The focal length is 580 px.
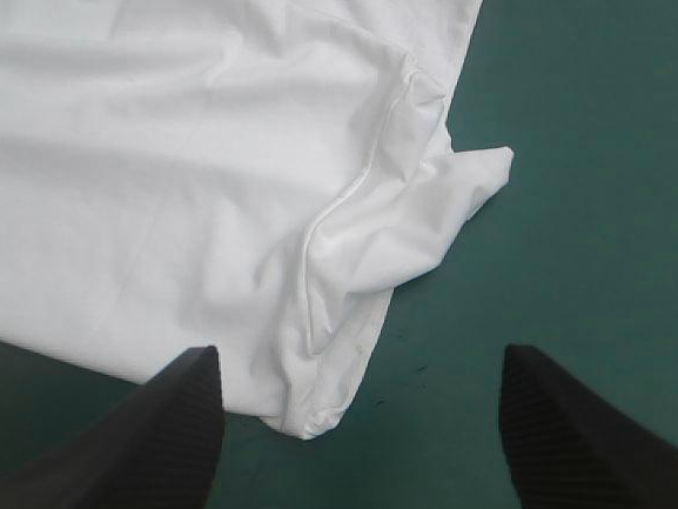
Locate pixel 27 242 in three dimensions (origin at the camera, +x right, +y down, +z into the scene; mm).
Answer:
(-196, -8, 373)

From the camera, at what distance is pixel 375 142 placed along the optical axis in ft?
1.215

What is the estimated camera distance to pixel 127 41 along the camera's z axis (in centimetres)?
39.6

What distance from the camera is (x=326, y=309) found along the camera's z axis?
1.100 ft

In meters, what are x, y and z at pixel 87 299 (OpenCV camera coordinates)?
(-0.155, 0.027, 0.365)

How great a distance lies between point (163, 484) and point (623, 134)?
387 mm

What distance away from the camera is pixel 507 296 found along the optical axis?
0.367 m

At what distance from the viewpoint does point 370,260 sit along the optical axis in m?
0.337

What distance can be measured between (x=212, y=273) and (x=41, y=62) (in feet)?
0.615

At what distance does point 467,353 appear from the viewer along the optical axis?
361 millimetres

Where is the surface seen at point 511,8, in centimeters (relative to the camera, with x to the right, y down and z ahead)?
(12.4, -17.6, 41.0)

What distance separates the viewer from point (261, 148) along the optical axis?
38.0cm

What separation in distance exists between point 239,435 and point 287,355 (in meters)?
0.061

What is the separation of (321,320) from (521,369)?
23.2 centimetres

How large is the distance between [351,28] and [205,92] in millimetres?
107

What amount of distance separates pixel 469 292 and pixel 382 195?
0.271ft

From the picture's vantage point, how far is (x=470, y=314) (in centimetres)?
36.6

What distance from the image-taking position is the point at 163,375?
0.105 meters
